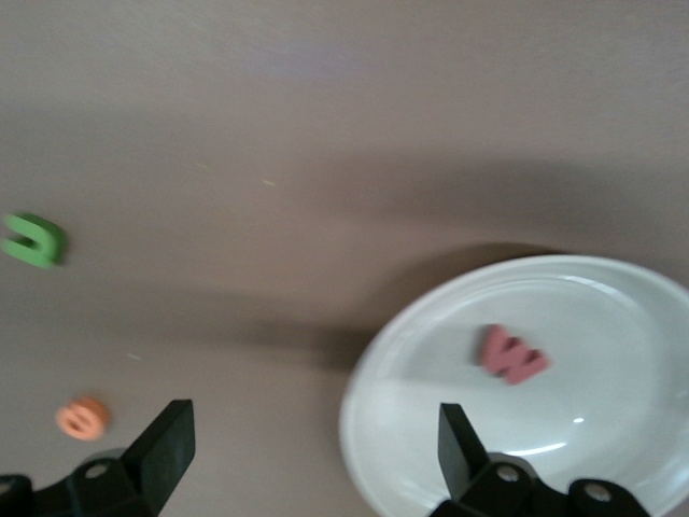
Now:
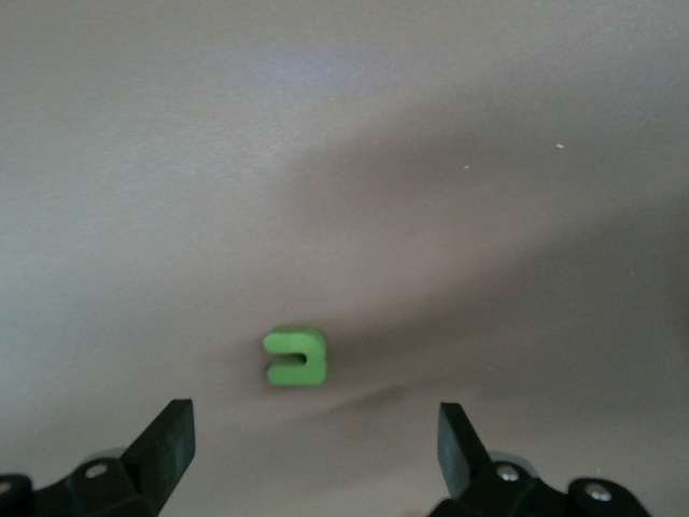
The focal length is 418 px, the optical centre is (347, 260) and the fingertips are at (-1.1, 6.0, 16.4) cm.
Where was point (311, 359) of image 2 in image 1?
[42, 248]
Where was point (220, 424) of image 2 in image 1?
out of view
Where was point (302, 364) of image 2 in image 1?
[35, 249]
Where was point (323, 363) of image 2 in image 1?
[51, 255]
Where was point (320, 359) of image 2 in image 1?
[49, 251]
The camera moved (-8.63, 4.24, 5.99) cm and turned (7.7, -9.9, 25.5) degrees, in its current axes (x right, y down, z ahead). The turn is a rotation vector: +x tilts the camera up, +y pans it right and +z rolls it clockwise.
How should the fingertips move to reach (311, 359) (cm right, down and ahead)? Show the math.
Same point in image 1: (42, 248)
Lens distortion: small
Corrected for the turn = (42, 248) rotated by (-7.7, 9.9, -25.5) degrees = (167, 409)
Disparity in x = 167 − 311 = -144 px
Pixels from centre = 167 − 347 = -180 px
Depth = (focal length × move right − pixels from centre × move ahead) ÷ disparity = (418 × (-8.63) − (-180) × 5.99) ÷ (-144) = (-3607.34 − (-1078.2)) ÷ (-144) = -2529.14 ÷ (-144) = 17.6 cm
Right of the camera = (x − centre x) × depth ÷ focal length = (311 − 347) × 17.6 ÷ 418 = -1.5 cm
Down from the camera = (y − centre y) × depth ÷ focal length = (359 − 260) × 17.6 ÷ 418 = 4.2 cm
Offset = (right, down, depth) − fingertips = (-1.5, 4.2, 17.6) − (-1.1, 6.0, 16.4) = (-0.4, -1.8, 1.2) cm
Between the fingers? maybe
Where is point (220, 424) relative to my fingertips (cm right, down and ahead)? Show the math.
Same point in image 1: out of view, so can't triangulate
Depth ≈ 19.1 cm
Right of the camera = (x − centre x) × depth ÷ focal length = (220 − 347) × 19.1 ÷ 418 = -5.8 cm
Down from the camera = (y − centre y) × depth ÷ focal length = (424 − 260) × 19.1 ÷ 418 = 7.5 cm
Offset = (right, down, depth) − fingertips = (-5.8, 7.5, 19.1) − (-1.1, 6.0, 16.4) = (-4.7, 1.5, 2.7) cm
Between the fingers? no
